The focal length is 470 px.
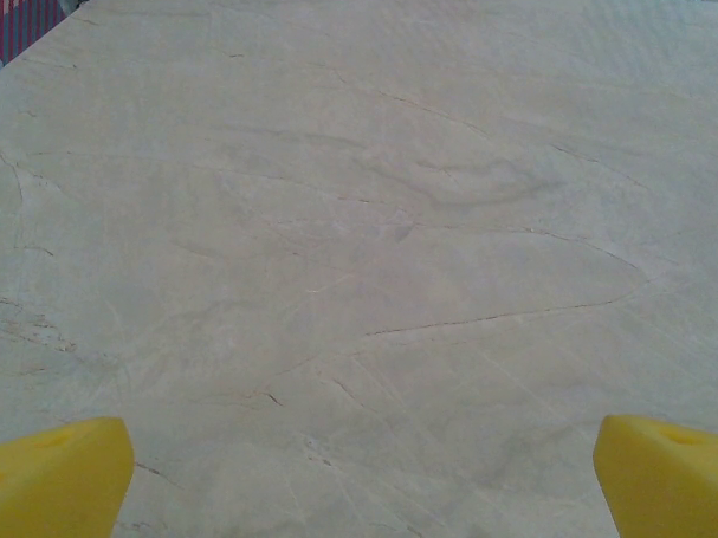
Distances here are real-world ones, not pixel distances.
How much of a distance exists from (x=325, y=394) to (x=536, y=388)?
0.235 feet

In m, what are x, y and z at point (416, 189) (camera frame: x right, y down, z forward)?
(0.027, -0.037, 0.217)

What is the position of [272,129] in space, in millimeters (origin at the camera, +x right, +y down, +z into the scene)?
(-46, -74, 244)

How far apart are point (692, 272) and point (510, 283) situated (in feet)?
0.256

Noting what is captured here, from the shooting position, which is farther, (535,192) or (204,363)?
(535,192)

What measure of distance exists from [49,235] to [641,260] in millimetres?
252

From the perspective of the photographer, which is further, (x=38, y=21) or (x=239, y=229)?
(x=38, y=21)

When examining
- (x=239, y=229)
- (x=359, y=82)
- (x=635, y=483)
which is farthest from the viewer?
(x=359, y=82)

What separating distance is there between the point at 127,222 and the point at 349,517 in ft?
0.497

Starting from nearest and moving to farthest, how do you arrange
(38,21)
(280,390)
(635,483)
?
(635,483) → (280,390) → (38,21)

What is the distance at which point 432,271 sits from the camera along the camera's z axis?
18.8 centimetres

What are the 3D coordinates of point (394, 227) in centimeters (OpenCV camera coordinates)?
(1.5, -1.8, 20.3)

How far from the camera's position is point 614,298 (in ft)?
0.596

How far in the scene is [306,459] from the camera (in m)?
0.143

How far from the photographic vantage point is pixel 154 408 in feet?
0.497

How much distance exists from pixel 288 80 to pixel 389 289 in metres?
0.159

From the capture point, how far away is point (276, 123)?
247mm

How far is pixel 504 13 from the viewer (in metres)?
0.333

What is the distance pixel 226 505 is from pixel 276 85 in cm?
22.3

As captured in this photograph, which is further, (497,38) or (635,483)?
(497,38)

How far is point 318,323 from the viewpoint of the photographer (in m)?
0.172

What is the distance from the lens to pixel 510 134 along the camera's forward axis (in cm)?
24.5

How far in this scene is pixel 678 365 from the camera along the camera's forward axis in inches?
6.46
